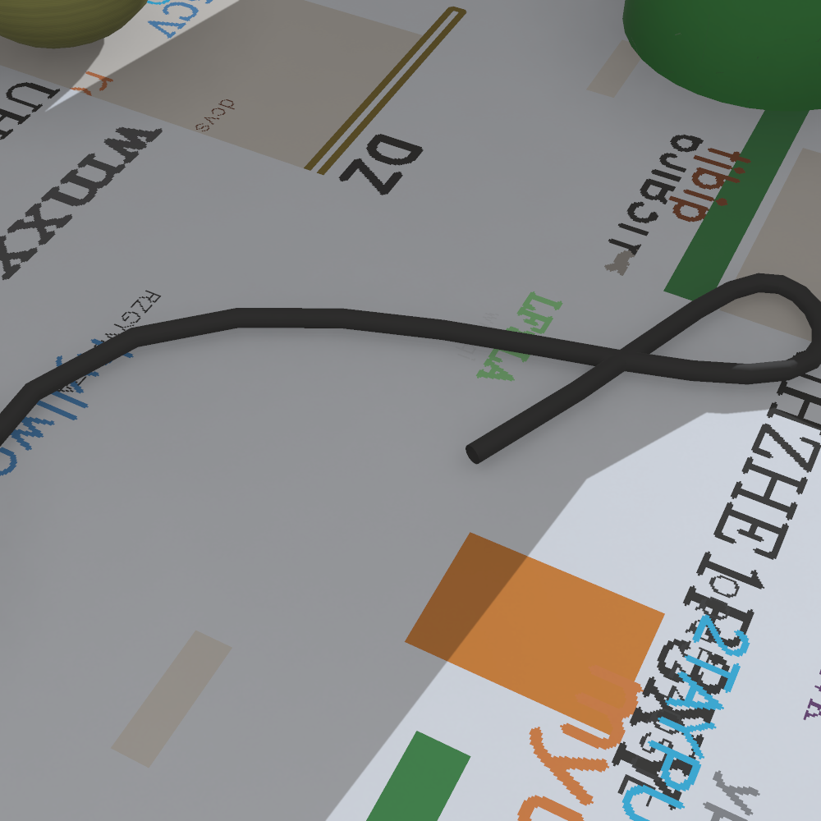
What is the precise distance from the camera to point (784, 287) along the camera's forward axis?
328mm

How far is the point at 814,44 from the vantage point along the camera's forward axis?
36.5 centimetres

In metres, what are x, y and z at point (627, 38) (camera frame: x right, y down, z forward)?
(0.068, -0.116, 0.407)

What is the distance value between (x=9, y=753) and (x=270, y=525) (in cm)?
7.1

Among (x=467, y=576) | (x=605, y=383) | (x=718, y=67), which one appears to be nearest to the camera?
(x=467, y=576)

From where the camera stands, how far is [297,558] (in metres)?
0.279

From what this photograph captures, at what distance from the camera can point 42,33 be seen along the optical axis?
378 millimetres

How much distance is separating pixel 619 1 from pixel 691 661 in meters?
0.242

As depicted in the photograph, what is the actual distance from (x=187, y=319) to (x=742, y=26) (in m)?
0.177

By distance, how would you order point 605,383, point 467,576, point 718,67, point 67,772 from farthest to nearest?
1. point 718,67
2. point 605,383
3. point 467,576
4. point 67,772

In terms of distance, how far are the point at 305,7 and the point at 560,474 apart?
0.201 m

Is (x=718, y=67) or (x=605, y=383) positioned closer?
(x=605, y=383)

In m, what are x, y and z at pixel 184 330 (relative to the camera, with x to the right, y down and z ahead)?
(-0.055, -0.020, 0.318)

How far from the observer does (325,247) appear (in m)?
0.343

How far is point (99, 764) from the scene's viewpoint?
248 millimetres

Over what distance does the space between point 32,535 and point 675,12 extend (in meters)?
0.233

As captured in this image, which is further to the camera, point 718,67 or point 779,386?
point 718,67

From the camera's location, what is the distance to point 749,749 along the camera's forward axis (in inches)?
9.85

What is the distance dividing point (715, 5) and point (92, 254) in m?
0.186

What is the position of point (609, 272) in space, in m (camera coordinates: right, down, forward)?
(0.052, -0.036, 0.337)

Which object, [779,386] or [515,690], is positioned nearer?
[515,690]

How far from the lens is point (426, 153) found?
1.211 ft

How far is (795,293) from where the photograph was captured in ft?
1.072
